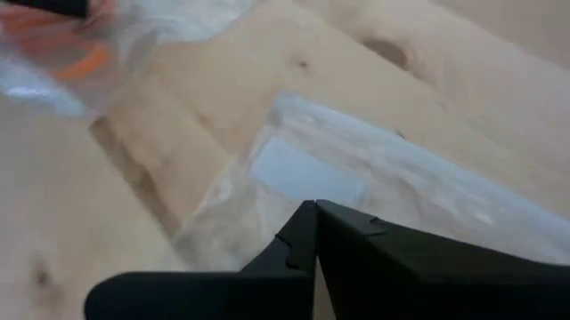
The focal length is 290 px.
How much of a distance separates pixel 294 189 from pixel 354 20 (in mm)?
102

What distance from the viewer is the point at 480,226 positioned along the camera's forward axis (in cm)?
11.1

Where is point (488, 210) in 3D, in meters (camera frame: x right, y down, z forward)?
(0.080, 0.019, 0.113)

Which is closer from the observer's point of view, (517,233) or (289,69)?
(517,233)

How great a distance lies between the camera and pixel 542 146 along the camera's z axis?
4.70 inches

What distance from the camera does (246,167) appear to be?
0.135 metres

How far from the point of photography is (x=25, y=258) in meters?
0.133

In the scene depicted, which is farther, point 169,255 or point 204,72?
point 204,72

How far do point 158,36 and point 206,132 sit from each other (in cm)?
8.1

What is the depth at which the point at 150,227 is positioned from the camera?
0.427 ft

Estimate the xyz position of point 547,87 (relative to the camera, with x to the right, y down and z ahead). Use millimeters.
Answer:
(117, -34, 129)

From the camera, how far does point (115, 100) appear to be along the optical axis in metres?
0.162

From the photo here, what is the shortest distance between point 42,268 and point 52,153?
0.060m

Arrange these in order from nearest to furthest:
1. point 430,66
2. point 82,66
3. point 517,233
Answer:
point 517,233, point 430,66, point 82,66

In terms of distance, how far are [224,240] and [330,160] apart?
0.058 m

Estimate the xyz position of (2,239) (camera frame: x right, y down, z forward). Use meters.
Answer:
(-0.137, 0.037, 0.138)

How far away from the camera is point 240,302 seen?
0.034 meters

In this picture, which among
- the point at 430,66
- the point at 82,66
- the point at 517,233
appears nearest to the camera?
the point at 517,233

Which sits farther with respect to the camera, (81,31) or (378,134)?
(81,31)

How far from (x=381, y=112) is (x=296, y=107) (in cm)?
4.1

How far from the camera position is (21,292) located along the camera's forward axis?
127 mm

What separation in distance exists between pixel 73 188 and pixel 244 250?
9.5 cm

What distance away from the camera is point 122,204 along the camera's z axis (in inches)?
5.38
